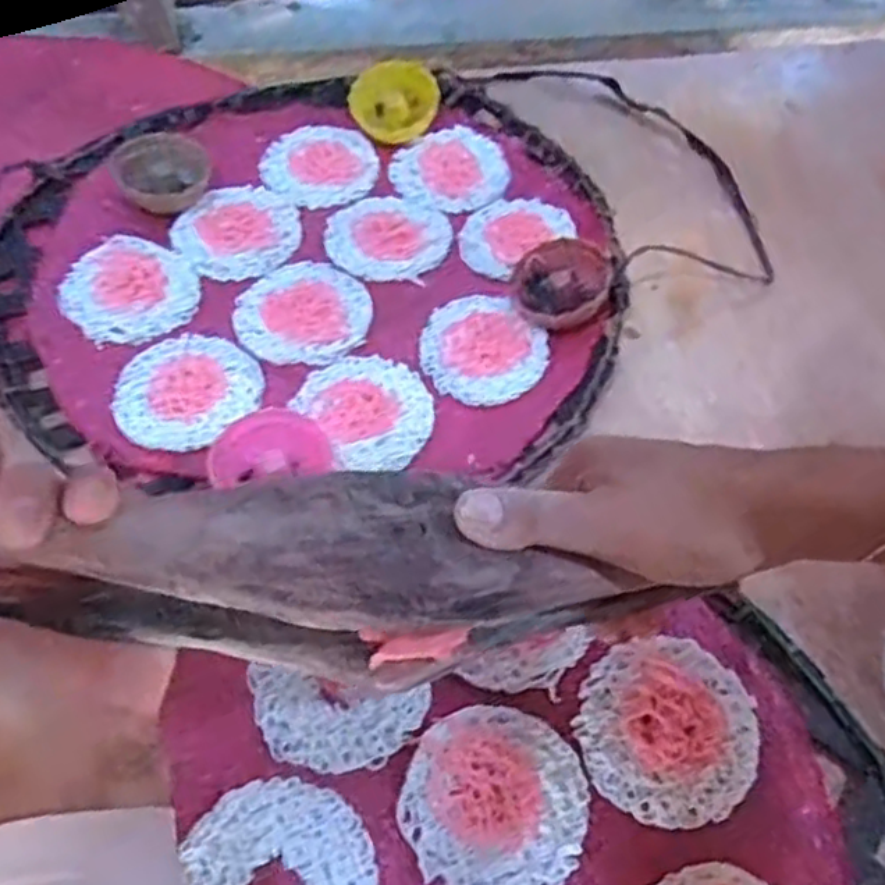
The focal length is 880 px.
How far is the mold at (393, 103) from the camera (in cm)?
63.9
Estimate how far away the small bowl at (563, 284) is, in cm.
53.6
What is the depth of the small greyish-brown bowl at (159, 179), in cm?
57.9
